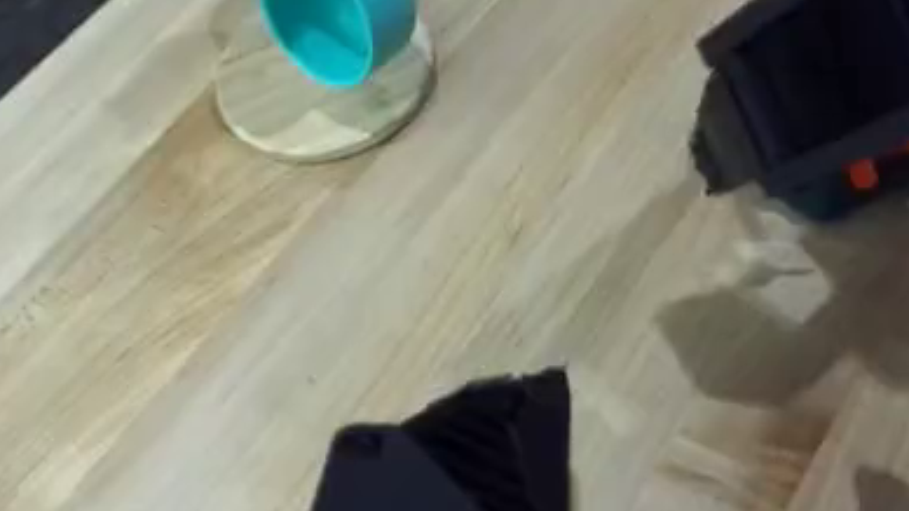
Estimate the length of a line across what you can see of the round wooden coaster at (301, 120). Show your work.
Real size ≈ 10.1 cm
Opposite edges: (215, 81), (428, 96)
Size in pixels = √((428 - 215)² + (96 - 81)²) = 214 px
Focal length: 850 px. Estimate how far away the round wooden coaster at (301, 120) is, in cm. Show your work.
Depth = focal length × real size / size in pixels = 850 × 10.1 / 214 = 40.1 cm
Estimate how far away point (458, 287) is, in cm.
34.7
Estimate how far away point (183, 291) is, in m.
0.357
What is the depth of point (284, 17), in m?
0.342
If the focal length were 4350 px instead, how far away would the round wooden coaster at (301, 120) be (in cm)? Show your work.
Depth = focal length × real size / size in pixels = 4350 × 10.1 / 214 = 205.3 cm
